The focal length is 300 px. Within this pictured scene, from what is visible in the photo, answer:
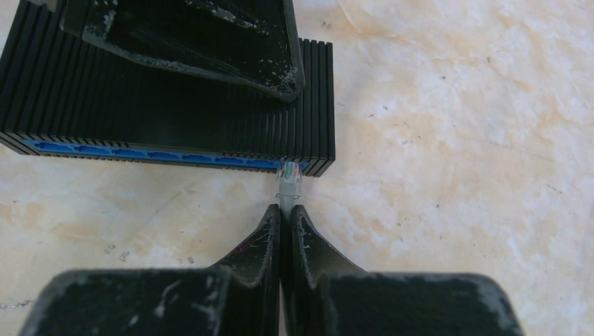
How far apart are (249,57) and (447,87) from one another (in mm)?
150

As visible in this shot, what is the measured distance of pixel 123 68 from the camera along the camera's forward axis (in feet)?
0.42

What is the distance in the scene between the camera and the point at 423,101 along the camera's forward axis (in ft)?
0.64

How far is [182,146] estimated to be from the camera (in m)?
0.12

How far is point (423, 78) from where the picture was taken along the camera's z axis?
7.93 inches

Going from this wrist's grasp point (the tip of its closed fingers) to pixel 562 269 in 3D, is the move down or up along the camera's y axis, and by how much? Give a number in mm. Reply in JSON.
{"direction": "down", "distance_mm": 40}

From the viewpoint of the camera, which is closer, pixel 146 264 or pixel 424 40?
pixel 146 264

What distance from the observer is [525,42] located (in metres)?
0.24

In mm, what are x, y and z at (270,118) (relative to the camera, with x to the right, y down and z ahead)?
(-12, -23, 137)

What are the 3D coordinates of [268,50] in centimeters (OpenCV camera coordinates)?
(-1.1, -4.6, 11.5)

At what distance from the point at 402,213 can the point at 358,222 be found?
27 mm

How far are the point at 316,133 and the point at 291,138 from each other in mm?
12

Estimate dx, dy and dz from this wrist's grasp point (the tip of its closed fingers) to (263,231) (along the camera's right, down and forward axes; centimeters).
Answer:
(-0.8, 0.1, -4.2)

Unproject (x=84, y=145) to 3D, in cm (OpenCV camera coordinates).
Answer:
(-8.9, -1.0, 12.5)

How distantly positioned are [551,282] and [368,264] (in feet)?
0.39

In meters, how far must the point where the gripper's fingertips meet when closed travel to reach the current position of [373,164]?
0.06

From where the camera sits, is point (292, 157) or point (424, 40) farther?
point (424, 40)

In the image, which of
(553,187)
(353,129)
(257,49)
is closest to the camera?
(257,49)

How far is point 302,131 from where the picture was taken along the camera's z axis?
0.14m

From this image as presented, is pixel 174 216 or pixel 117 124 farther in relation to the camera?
pixel 174 216

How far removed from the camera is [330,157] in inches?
5.46

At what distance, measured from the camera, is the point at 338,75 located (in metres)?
0.19

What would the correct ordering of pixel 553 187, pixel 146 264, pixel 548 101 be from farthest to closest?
1. pixel 548 101
2. pixel 553 187
3. pixel 146 264

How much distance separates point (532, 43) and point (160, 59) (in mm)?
279

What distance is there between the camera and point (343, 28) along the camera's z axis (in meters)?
0.20

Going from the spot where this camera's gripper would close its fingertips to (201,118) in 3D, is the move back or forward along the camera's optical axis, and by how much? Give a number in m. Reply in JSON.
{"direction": "back", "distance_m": 0.019}
